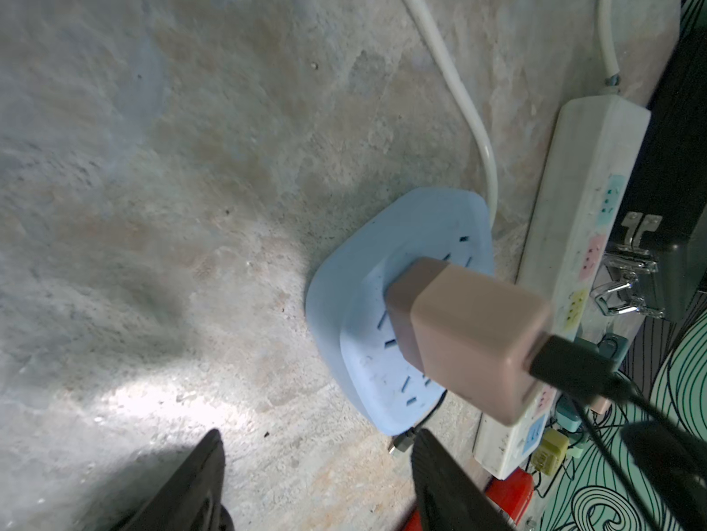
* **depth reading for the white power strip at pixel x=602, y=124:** 0.187 metres
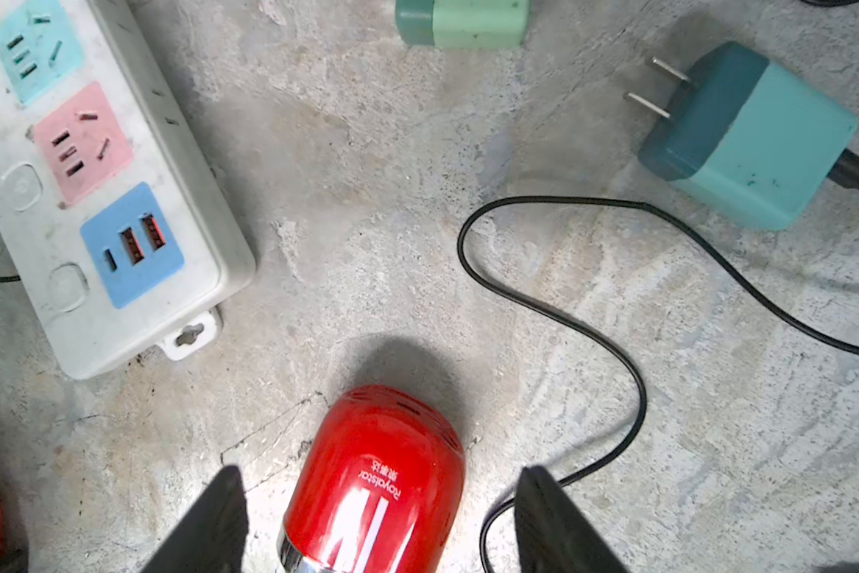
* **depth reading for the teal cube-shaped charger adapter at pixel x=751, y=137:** 0.156 metres
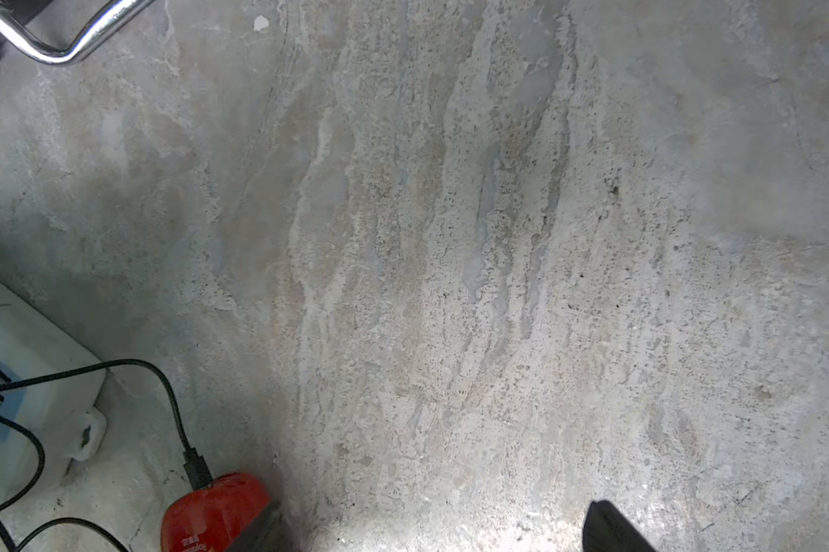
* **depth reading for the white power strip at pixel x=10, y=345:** 0.222 metres
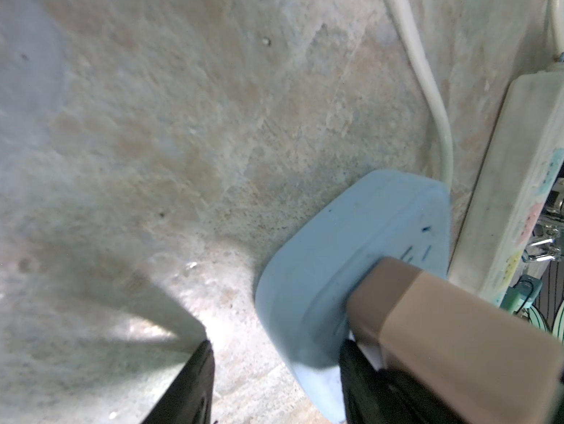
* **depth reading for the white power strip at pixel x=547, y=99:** 0.157 metres
